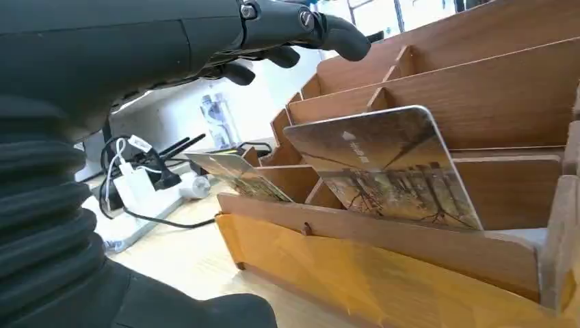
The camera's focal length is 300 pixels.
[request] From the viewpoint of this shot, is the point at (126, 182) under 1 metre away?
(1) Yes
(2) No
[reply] (1) Yes
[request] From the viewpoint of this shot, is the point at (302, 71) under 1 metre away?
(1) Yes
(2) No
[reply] (1) Yes
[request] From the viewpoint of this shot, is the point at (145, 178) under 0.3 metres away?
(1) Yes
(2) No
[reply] (2) No
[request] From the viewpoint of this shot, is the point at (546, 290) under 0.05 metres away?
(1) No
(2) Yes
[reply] (1) No
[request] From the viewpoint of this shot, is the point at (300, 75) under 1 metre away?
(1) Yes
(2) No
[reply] (1) Yes
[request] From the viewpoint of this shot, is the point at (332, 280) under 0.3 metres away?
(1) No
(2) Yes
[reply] (2) Yes
